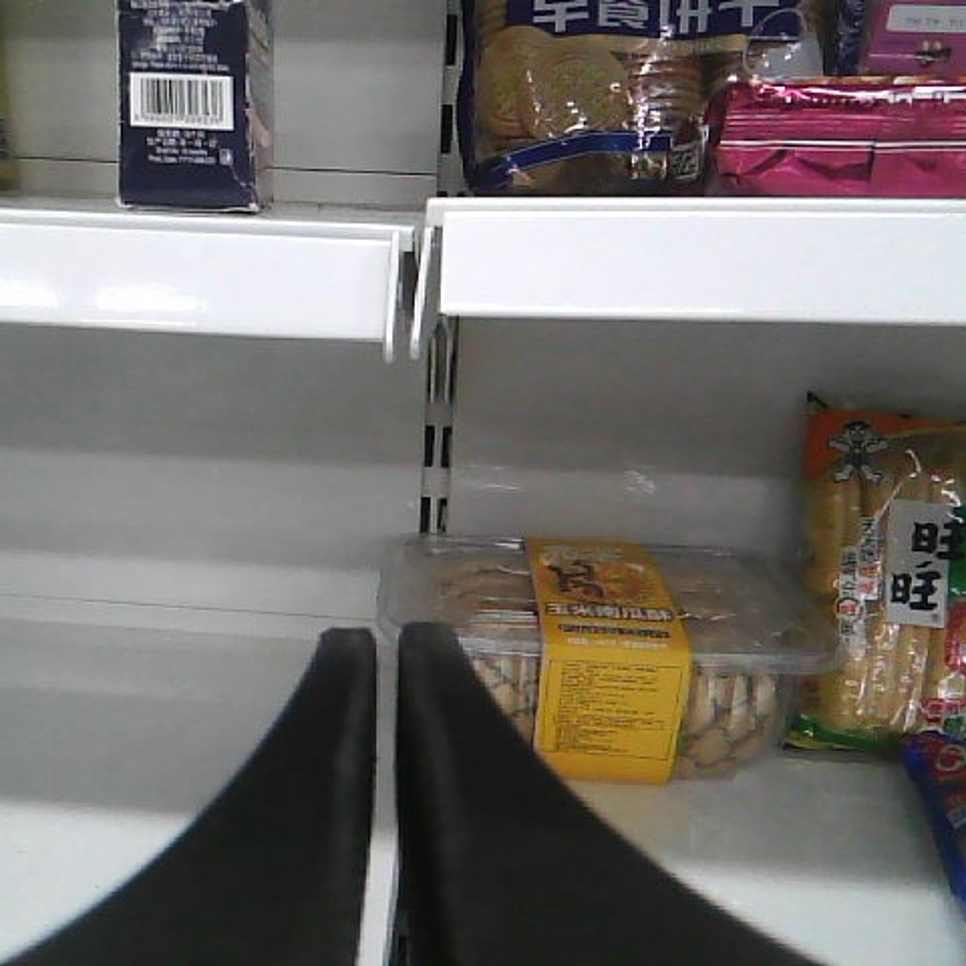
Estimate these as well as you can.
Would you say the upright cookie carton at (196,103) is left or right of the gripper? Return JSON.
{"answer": "left"}
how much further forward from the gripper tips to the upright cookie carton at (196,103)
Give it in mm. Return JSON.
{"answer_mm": 220}
